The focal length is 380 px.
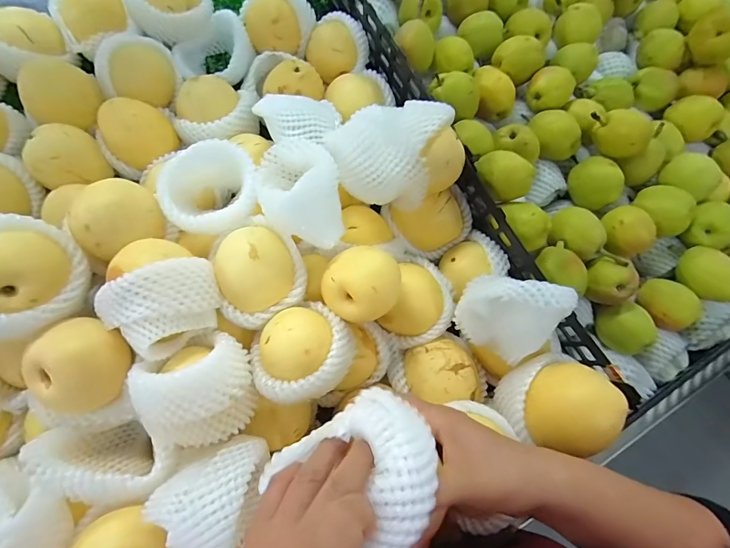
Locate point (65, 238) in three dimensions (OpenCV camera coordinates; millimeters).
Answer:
(-279, -33, 356)

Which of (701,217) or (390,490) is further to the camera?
(701,217)

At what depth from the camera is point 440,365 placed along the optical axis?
413 millimetres

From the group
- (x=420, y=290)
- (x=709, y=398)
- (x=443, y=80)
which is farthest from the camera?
(x=709, y=398)

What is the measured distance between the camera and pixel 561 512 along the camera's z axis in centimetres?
24.1

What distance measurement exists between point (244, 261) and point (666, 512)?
1.203 ft

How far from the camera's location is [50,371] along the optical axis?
0.311m

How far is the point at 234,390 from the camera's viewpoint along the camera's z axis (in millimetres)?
322

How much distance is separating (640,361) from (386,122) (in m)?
0.428

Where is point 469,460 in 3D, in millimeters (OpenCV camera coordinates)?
(67, 119, 246)

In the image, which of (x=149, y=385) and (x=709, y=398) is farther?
(x=709, y=398)

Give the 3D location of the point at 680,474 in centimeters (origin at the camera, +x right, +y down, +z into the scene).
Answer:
(124.3, 79.1, 151.4)

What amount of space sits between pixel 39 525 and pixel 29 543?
0.011 meters

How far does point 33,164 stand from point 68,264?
0.175 metres

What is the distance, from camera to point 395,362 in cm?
44.2

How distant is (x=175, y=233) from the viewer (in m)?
0.418

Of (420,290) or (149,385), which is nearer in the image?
(149,385)

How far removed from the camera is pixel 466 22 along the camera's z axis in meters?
0.546

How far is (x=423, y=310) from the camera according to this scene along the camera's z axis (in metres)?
0.421

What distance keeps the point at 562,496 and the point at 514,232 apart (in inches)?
10.70

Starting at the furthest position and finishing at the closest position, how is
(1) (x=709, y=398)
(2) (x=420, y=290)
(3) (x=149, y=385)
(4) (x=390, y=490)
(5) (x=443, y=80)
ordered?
(1) (x=709, y=398) > (5) (x=443, y=80) > (2) (x=420, y=290) > (3) (x=149, y=385) > (4) (x=390, y=490)

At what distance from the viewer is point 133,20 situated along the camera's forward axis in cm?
50.5

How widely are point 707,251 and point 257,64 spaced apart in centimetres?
62.1
